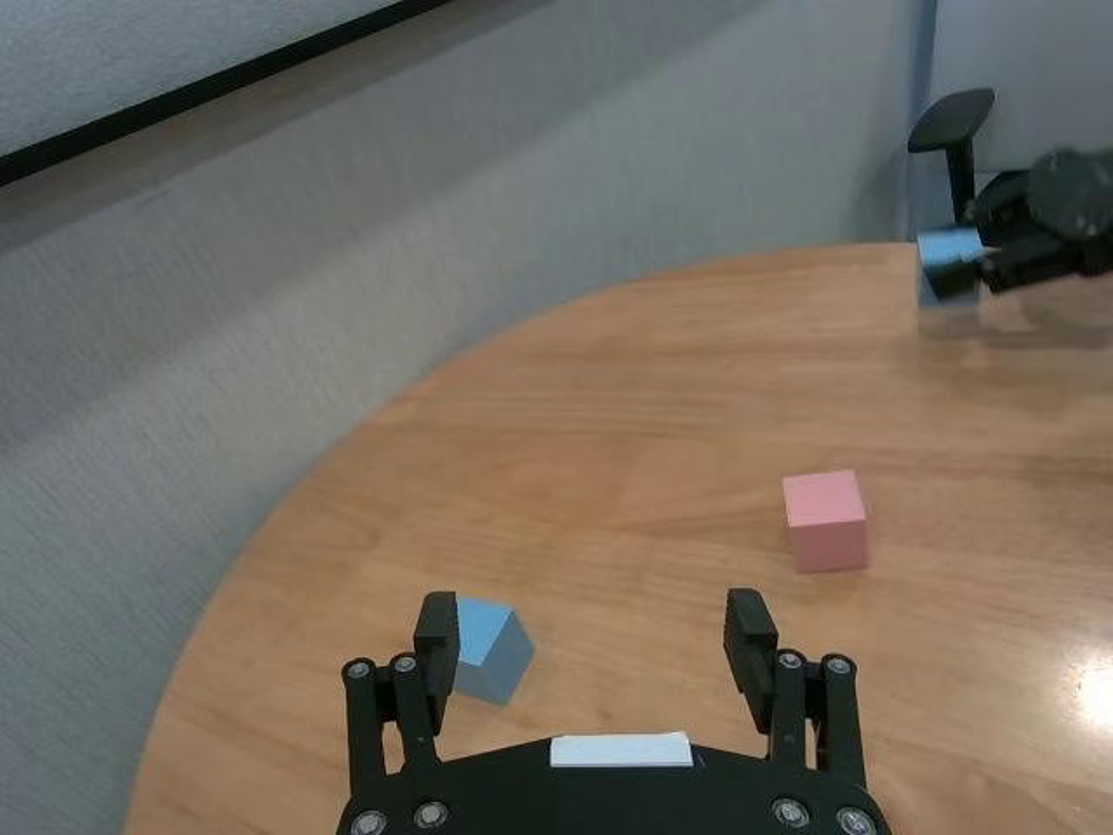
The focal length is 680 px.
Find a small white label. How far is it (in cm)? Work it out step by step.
Pixel: (619, 748)
Endpoints: (552, 749), (689, 749)
Size in pixels = 689 - 552 = 137 px
Real size ≈ 2.3 cm
Depth = focal length * real size / size in pixels = 680 * 2.3 / 137 = 11.4 cm
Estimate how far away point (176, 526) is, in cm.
44.7
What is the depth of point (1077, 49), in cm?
104.7
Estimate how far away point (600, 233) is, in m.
0.69
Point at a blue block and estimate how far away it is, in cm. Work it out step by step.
Pixel: (496, 651)
Endpoints: (493, 701), (496, 604)
Size in pixels = sqrt((496 - 493)^2 + (701 - 604)^2) = 97 px
Real size ≈ 4.0 cm
Depth = focal length * real size / size in pixels = 680 * 4.0 / 97 = 28.0 cm
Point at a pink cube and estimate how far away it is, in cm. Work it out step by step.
Pixel: (825, 505)
Endpoints: (820, 473), (833, 569)
Size in pixels = sqrt((833 - 820)^2 + (569 - 473)^2) = 97 px
Real size ≈ 4.1 cm
Depth = focal length * real size / size in pixels = 680 * 4.1 / 97 = 28.7 cm
